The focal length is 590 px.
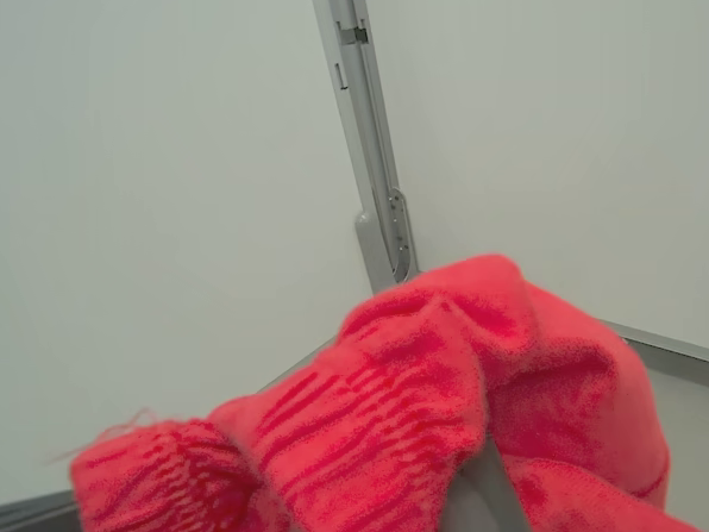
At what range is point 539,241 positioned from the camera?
0.85 m

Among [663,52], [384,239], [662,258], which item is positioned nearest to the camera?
[663,52]

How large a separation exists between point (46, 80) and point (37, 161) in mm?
80

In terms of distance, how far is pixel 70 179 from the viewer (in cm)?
63.3

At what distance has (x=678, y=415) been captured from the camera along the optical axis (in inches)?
29.15

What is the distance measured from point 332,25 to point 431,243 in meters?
0.39

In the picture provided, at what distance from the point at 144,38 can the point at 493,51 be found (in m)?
0.42

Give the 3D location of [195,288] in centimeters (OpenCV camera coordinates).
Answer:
(-20.2, 3.0, 76.0)

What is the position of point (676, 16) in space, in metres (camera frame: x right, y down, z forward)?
(0.332, -0.258, 0.598)

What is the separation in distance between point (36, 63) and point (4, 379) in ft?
1.06

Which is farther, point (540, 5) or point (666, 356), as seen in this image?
point (666, 356)

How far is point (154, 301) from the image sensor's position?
72.7cm

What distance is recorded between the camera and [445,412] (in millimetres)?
76

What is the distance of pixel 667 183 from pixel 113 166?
0.63 meters

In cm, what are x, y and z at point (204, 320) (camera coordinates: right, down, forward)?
(-19.7, 7.3, 78.0)

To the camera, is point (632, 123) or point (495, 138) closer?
point (632, 123)

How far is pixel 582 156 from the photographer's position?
74.2 cm

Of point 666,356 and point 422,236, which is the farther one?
point 422,236

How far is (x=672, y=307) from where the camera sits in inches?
29.21

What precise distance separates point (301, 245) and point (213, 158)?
0.18m

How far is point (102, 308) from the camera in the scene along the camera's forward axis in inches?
27.01

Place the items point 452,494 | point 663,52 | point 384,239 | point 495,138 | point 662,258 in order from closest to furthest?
point 452,494
point 663,52
point 662,258
point 495,138
point 384,239

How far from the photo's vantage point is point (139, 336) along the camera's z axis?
0.72 m
